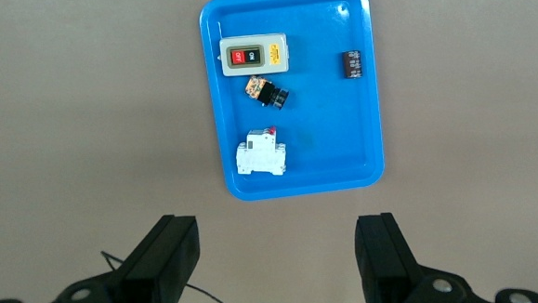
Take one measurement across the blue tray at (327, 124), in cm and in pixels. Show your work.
Real span: about 26.0 cm
Opposite edges: (213, 102), (375, 81)
Span in pixels = sqrt((375 - 213)^2 + (102 - 81)^2) = 163 px
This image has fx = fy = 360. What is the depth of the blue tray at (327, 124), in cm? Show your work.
Distance = focal length * real span / span in pixels = 360 * 26.0 / 163 = 57.4 cm
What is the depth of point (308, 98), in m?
0.605
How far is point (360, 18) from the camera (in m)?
0.565
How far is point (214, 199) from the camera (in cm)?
63.3
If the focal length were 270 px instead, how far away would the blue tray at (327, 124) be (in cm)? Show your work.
Distance = focal length * real span / span in pixels = 270 * 26.0 / 163 = 43.1 cm
